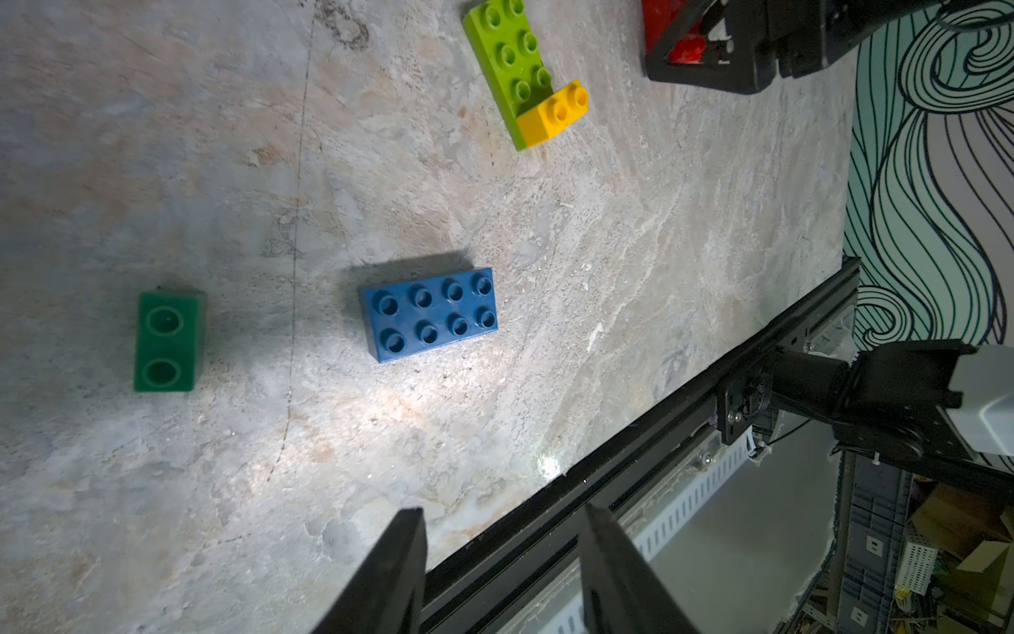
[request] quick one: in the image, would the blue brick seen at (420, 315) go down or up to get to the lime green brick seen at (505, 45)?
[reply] Up
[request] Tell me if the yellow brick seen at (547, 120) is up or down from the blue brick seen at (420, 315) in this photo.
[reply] Up
